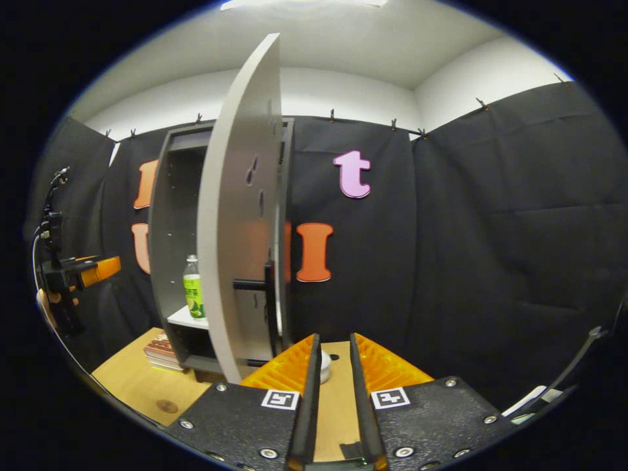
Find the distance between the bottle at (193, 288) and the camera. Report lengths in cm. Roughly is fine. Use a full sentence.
The bottle at (193, 288) lies at roughly 53 centimeters from the camera.
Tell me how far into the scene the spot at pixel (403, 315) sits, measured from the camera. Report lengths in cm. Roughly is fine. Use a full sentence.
The camera is separated from the spot at pixel (403, 315) by 104 centimeters.
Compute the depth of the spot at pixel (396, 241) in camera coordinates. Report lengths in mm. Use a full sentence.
The spot at pixel (396, 241) sits 1075 millimeters from the camera.
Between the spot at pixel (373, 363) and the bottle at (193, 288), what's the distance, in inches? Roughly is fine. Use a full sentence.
Taking depth into account, the spot at pixel (373, 363) and the bottle at (193, 288) are 24 inches apart.
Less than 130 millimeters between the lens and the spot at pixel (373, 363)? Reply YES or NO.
YES
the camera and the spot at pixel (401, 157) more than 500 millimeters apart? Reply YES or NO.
YES
